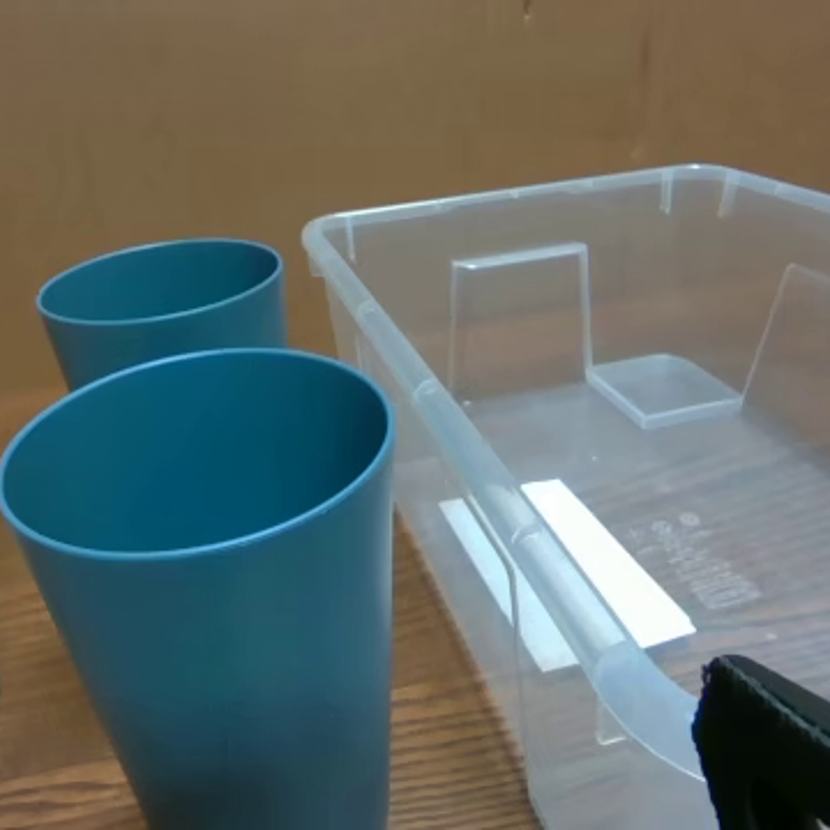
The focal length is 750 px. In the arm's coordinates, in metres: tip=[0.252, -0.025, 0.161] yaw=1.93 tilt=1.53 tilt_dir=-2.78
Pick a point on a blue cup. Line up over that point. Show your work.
Blue cup: pixel (192, 483)
Where the gripper would land: below the picture
Gap right in the picture: about -0.047 m
Gap up in the picture: about 0.118 m
Picture right, in the arm's axes = (cos(yaw), sin(yaw)) = (cos(1.93), sin(1.93)) = (-0.352, 0.936)
Picture up, in the arm's axes = (-sin(yaw), cos(yaw)) = (-0.936, -0.352)
Move = gap right * picture right + gap up * picture up = -0.047 * (-0.352, 0.936) + 0.118 * (-0.936, -0.352) = (-0.094, -0.086) m
New position = tip + move = (0.252, -0.025) + (-0.094, -0.086) = (0.158, -0.111) m
Length of the move = sqrt((-0.094)^2 + (-0.086)^2) = 0.127 m
Lined up before moving (within 0.02 m)? 0.127 >= 0.02, so no
